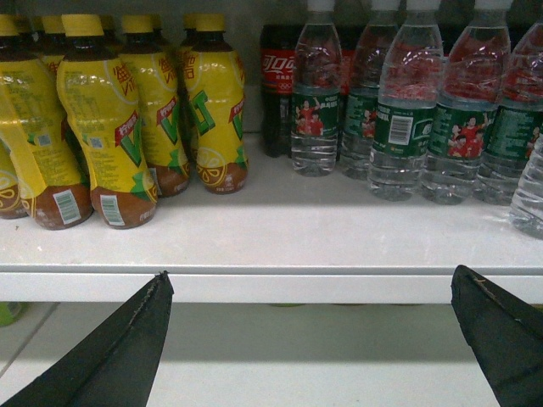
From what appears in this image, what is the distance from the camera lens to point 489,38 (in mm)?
332

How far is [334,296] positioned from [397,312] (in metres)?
0.33

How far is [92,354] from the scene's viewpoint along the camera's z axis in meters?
0.07

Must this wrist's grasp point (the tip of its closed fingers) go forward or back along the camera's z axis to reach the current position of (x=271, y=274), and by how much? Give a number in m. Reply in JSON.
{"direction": "forward", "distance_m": 0.219}

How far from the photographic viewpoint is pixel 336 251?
33.7 centimetres

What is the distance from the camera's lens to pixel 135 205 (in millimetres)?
354

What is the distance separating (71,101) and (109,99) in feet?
0.10

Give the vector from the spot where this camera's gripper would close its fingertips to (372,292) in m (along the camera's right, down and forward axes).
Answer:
(0.080, 0.052, 0.217)

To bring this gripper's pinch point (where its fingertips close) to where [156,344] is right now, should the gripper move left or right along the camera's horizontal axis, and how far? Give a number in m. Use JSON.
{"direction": "left", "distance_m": 0.040}

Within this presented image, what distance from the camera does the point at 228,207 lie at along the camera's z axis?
41.0 cm

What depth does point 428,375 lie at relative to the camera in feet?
1.61

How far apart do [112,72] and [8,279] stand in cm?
21.3

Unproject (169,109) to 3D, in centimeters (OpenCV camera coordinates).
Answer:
(-12.1, -11.4, 38.0)

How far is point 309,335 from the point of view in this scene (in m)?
0.55

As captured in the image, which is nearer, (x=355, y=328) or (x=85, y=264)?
(x=85, y=264)

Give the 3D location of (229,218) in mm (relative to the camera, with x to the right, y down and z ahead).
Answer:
(-55, 7, 389)

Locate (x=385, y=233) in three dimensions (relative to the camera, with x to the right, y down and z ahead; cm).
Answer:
(11.5, 2.3, 36.3)

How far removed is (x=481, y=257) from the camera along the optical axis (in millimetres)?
327

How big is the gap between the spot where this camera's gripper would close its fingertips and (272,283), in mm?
219

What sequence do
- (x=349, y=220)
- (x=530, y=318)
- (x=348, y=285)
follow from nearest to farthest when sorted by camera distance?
1. (x=530, y=318)
2. (x=348, y=285)
3. (x=349, y=220)

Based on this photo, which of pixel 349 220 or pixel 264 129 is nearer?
pixel 349 220

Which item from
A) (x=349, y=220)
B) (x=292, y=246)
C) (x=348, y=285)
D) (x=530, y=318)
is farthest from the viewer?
(x=349, y=220)

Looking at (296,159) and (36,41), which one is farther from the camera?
(296,159)

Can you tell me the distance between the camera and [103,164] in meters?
0.33

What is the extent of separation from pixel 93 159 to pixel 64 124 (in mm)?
48

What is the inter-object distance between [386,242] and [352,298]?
7.2 cm

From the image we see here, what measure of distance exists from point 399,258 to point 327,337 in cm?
27.0
